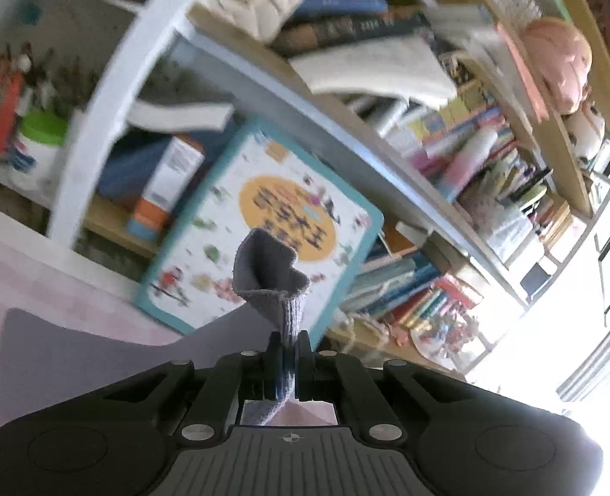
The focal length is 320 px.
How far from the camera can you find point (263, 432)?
58mm

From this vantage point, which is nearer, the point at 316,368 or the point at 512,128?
the point at 316,368

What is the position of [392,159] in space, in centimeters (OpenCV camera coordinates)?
(11.7, -11.8, 40.5)

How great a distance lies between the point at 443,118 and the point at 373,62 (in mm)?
206

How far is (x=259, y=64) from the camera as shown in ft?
1.164

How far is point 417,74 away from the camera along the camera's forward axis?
0.327 m

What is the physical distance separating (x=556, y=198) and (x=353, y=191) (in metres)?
0.599

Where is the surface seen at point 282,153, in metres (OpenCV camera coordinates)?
(-0.029, -0.125, 0.411)

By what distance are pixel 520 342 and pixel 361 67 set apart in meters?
0.798

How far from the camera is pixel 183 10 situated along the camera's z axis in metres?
0.246

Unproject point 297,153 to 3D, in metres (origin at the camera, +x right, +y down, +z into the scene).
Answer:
(-0.010, -0.128, 0.419)

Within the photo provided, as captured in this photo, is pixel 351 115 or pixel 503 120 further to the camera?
pixel 503 120

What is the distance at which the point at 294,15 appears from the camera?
0.338m

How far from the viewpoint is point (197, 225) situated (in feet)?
1.213

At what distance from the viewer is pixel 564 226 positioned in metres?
0.643

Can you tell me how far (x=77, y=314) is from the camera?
27.7 cm

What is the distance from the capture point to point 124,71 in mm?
258

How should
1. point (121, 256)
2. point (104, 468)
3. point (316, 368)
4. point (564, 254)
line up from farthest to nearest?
point (564, 254) → point (121, 256) → point (316, 368) → point (104, 468)

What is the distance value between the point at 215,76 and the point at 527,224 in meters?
0.632

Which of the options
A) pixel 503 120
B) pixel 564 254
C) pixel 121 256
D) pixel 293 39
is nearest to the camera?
pixel 293 39

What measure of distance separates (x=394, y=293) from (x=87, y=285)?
1.814ft

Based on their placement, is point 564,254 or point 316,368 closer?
point 316,368

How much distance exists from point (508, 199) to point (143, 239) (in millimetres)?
594
